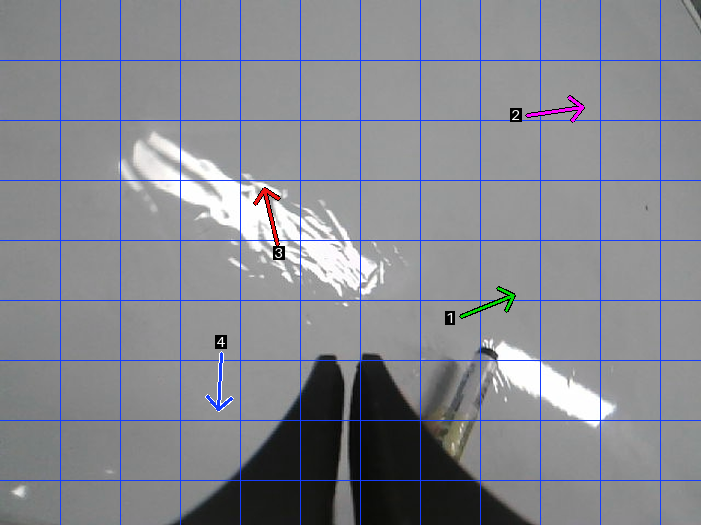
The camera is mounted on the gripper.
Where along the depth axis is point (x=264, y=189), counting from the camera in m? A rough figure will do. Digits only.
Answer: 0.28
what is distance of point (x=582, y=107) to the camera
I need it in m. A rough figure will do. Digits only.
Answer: 0.48
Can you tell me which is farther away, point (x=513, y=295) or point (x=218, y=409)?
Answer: point (x=513, y=295)
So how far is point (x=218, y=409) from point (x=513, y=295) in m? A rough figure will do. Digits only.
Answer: 0.23
